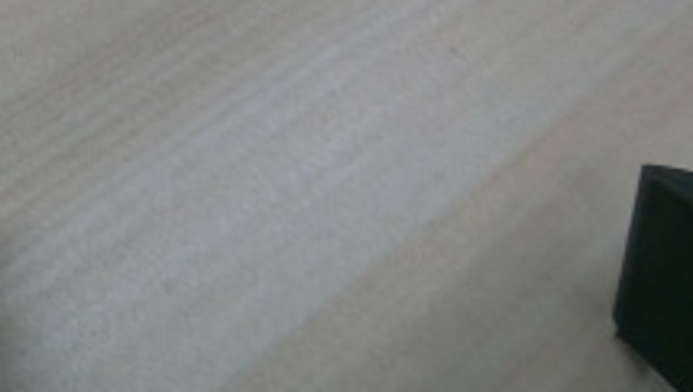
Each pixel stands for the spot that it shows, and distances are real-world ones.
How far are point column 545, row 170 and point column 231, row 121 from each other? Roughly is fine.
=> 5 cm.
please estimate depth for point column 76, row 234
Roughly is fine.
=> 10 cm.
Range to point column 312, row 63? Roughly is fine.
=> 12 cm.
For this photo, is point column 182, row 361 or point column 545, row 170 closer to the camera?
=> Point column 182, row 361.
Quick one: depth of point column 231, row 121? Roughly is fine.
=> 11 cm.
